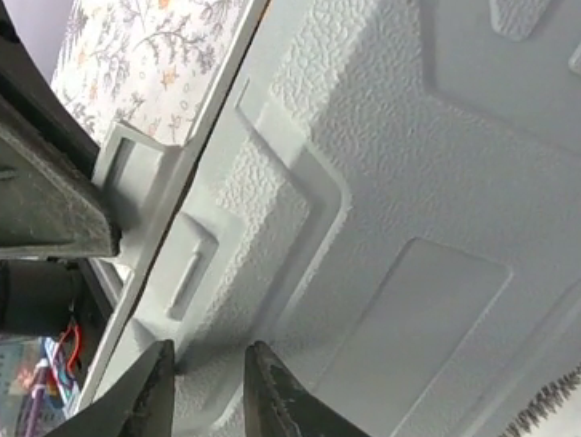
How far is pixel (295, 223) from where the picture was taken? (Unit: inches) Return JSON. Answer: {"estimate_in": 5.3}
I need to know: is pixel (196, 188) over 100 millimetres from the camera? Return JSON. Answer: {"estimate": true}
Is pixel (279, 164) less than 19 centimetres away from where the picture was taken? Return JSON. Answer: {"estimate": true}
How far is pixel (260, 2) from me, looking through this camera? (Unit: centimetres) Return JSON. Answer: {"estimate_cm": 13.1}
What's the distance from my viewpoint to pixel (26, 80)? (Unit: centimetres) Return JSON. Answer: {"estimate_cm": 18.1}
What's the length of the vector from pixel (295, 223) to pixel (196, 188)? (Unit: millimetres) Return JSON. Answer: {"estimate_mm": 25}
